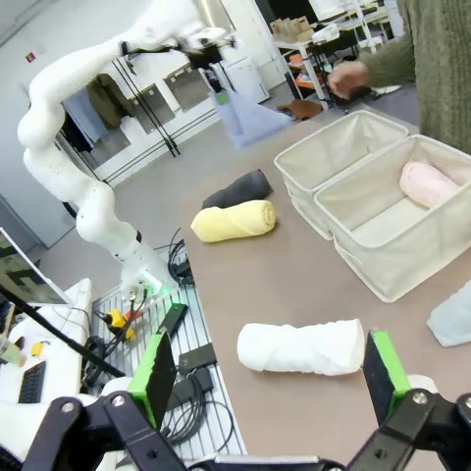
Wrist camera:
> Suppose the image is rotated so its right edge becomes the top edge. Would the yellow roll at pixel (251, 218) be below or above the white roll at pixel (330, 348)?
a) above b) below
b) below
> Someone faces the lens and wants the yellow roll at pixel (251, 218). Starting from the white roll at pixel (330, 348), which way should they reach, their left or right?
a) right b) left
a) right
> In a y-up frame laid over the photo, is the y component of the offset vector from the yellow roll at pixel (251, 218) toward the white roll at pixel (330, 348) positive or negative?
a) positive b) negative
b) negative
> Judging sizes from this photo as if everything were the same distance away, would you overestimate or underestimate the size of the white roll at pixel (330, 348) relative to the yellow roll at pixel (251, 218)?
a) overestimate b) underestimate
a) overestimate
